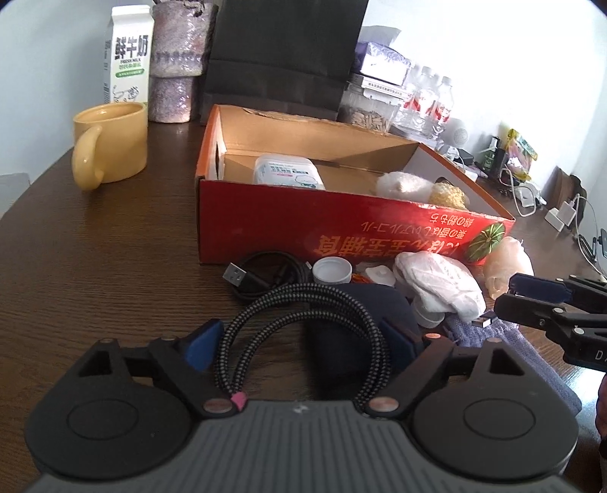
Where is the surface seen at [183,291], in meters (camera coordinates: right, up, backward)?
(-0.081, -0.027, -0.182)

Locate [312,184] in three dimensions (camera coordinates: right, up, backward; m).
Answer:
(0.010, 0.061, -0.247)

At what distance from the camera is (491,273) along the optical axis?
0.24m

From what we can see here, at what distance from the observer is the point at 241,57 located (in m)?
0.40

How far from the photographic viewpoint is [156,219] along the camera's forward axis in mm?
233

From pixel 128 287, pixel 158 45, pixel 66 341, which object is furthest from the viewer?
pixel 158 45

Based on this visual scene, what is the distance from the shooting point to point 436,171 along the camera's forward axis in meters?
0.38

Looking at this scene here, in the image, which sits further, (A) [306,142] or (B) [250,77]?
(B) [250,77]

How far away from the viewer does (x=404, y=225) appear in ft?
0.71

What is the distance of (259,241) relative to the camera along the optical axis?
0.650ft

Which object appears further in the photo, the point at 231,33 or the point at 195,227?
the point at 231,33

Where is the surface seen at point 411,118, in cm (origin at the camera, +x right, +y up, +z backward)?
(25.9, 32.0, -58.1)

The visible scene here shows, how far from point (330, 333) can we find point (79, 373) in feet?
0.41

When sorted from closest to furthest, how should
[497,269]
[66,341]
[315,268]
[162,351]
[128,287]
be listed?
[162,351] → [66,341] → [128,287] → [315,268] → [497,269]

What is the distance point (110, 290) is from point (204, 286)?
0.230ft

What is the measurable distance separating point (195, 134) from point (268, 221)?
33.4cm

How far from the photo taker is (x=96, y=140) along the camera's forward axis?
8.08 inches

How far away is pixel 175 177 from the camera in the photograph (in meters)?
0.30

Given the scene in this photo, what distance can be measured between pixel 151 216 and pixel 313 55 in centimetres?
39.9

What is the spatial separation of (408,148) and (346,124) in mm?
121

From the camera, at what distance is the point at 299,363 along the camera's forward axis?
0.16 m

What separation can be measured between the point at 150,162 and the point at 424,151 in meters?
0.41

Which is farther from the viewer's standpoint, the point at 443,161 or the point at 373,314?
the point at 443,161
